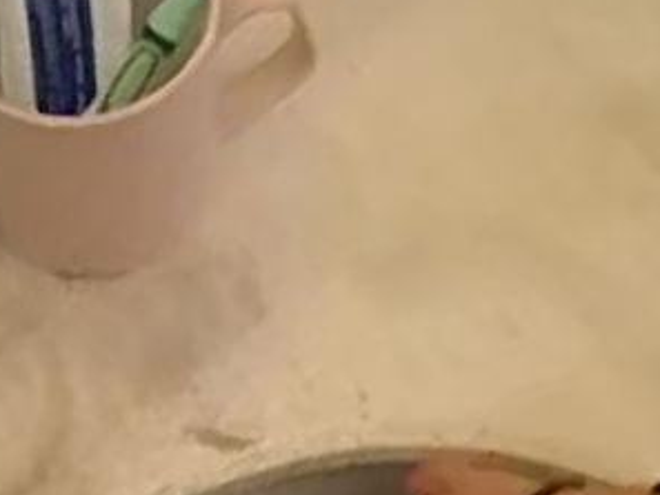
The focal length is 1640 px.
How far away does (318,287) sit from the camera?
0.569 metres

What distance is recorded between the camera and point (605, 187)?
1.957 ft

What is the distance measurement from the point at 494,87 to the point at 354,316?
0.352 feet

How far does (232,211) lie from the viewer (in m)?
0.579

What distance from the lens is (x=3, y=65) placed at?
20.47 inches

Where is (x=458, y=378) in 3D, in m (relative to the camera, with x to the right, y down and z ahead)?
(0.042, 0.044, 0.559)

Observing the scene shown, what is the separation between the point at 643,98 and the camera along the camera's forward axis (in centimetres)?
61.0

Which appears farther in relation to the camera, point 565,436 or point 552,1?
point 552,1

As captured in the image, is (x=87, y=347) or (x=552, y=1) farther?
(x=552, y=1)

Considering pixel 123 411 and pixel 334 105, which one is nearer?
pixel 123 411

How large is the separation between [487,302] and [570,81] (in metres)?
0.095

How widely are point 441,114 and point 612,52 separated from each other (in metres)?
0.068

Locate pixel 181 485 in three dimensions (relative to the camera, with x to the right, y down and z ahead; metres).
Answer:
(-0.048, 0.077, 0.533)

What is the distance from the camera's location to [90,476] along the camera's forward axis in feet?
1.739

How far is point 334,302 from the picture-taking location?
0.568 m

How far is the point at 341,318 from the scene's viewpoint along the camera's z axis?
0.565m

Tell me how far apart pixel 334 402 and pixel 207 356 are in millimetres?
45

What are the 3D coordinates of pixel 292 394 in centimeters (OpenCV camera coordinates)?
(-1.3, 4.9, 54.9)

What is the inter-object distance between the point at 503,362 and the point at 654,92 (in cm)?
12.2

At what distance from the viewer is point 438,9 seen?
2.035 feet

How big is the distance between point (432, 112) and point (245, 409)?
136 mm
